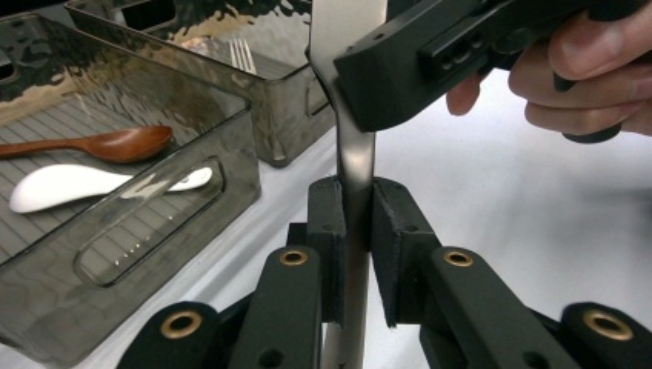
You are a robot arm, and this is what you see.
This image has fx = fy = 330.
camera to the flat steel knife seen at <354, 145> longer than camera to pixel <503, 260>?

No.

